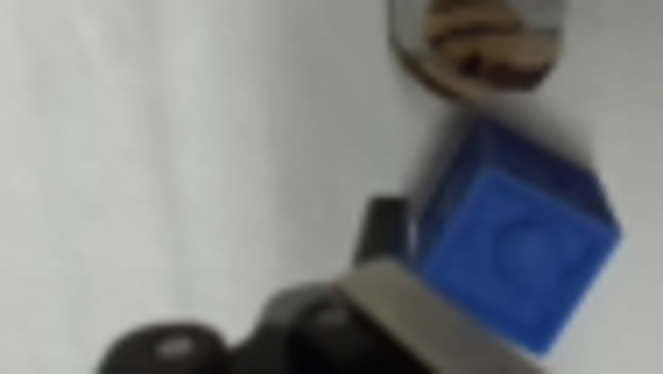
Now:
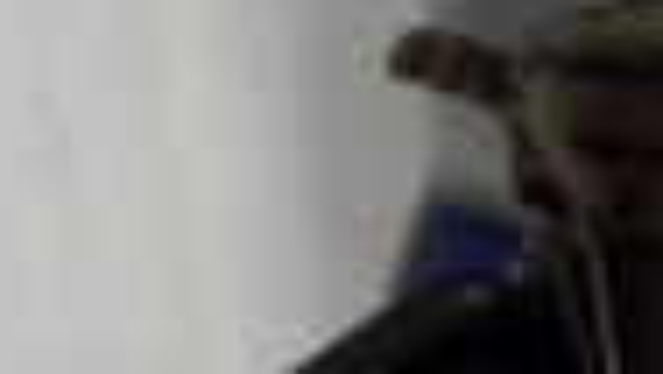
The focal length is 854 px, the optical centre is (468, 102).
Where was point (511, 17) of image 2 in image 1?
out of view
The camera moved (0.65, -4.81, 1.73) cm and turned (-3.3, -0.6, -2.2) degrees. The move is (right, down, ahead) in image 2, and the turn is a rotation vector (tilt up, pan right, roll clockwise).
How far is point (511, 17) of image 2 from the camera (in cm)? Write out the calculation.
In image 1: out of view, so can't triangulate
Depth ~ 29.4 cm
